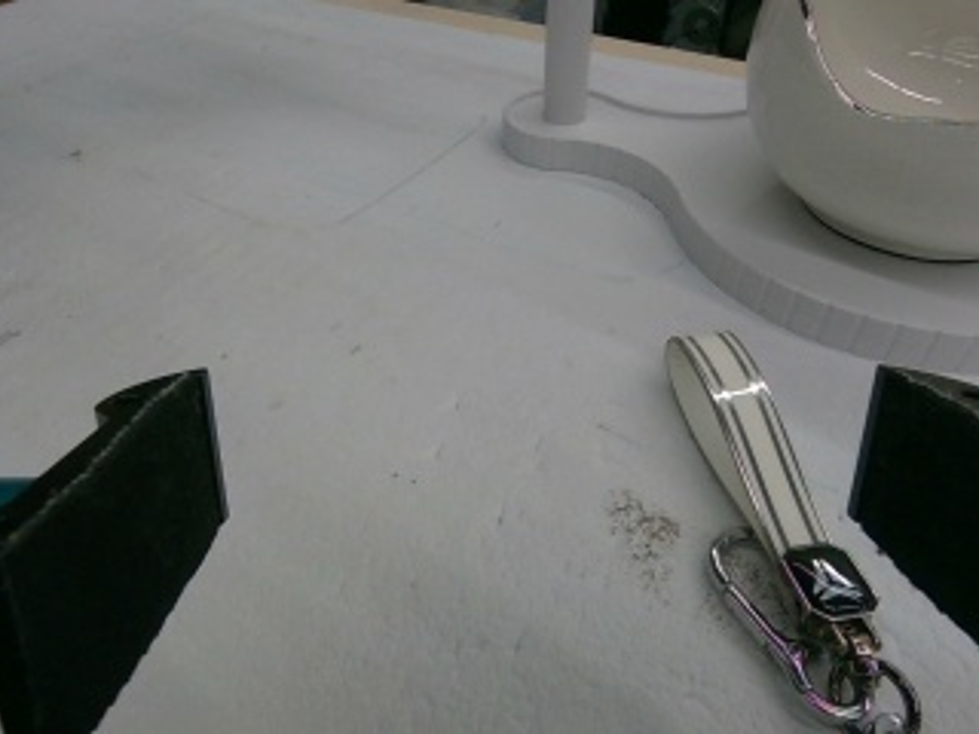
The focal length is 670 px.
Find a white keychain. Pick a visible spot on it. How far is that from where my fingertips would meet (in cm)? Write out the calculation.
Where the fingertips would meet: at (516, 417), depth ~ 11.2 cm
White keychain: at (723, 396), depth ~ 17.4 cm
Forward = object depth - fingertip depth = 17.4 - 11.2 = 6.2 cm
Right of the fingertips ~ 5.9 cm
Down from the fingertips ~ -0.1 cm
Straight-line distance = sqrt(forward**2 + right**2 + down**2) = sqrt(6.2**2 + 5.9**2 + (-0.1)**2) = 8.6 cm
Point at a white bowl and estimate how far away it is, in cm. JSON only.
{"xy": [931, 102], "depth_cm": 24.6}
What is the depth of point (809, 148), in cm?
20.3
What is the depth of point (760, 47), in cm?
21.5
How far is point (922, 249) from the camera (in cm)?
21.2
